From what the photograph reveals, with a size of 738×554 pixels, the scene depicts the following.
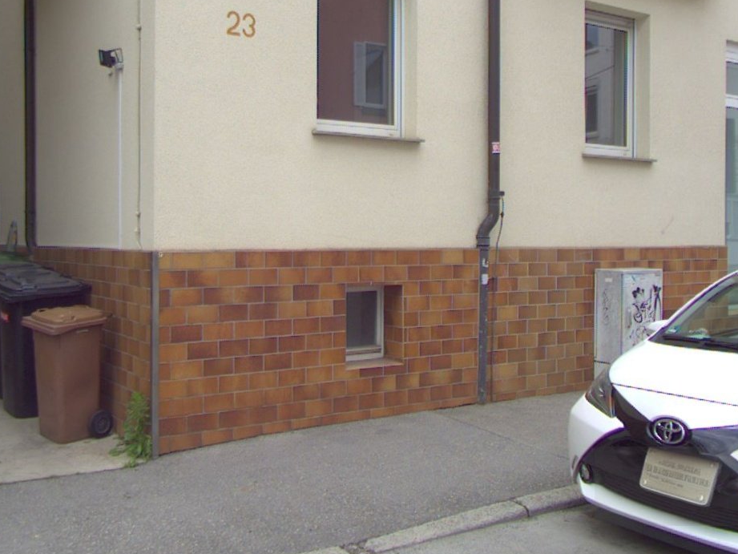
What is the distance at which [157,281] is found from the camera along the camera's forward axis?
5239 mm

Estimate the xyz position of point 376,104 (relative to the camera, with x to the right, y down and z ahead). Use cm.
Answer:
(5, -148, 704)

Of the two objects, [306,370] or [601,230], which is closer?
[306,370]

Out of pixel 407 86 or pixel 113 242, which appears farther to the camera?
pixel 407 86

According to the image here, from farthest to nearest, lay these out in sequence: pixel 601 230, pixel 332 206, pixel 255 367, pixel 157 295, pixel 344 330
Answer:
pixel 601 230 > pixel 344 330 > pixel 332 206 > pixel 255 367 > pixel 157 295

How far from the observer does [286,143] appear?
19.5 feet

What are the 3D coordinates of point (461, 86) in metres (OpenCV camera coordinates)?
(0.79, -1.60, 6.98)

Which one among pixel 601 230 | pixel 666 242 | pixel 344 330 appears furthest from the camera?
pixel 666 242

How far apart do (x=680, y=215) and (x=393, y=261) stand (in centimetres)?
398

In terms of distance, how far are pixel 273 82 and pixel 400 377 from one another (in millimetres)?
2471

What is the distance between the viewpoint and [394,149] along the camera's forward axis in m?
6.56

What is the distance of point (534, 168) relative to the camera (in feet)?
24.8

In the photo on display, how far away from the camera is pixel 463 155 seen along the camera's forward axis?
23.0 ft

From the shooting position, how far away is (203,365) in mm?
5518

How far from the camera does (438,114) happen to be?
269 inches

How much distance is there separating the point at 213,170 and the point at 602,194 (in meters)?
4.27

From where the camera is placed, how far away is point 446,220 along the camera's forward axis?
6947 millimetres

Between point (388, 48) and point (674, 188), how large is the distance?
12.6 feet

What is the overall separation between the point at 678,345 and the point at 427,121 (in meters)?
2.97

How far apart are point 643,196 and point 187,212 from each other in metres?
5.17

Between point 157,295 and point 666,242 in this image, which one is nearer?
point 157,295

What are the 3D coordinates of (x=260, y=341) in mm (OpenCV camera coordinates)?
(-808, 461, 5806)

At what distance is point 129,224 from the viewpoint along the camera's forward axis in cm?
548
